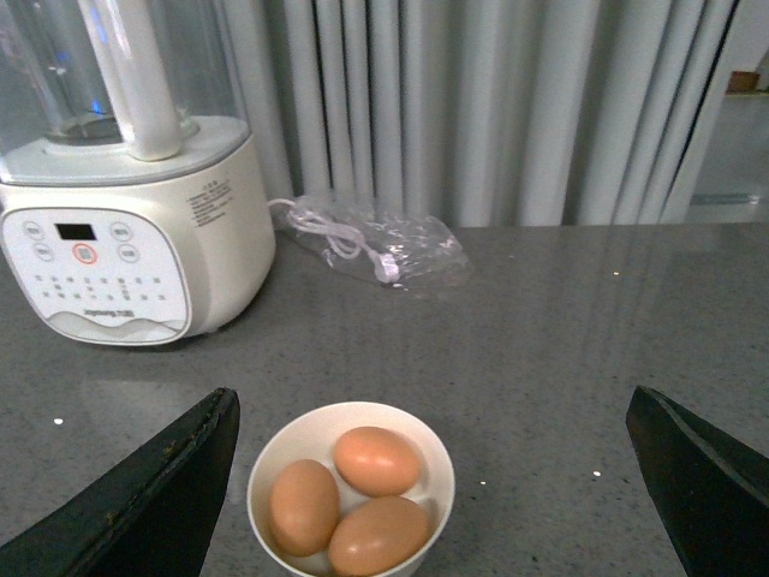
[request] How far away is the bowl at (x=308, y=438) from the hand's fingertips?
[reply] 0.231 m.
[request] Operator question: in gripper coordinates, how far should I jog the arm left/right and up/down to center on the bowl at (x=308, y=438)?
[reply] Left 0.059 m; down 0.168 m.
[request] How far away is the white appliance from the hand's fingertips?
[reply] 0.343 m.
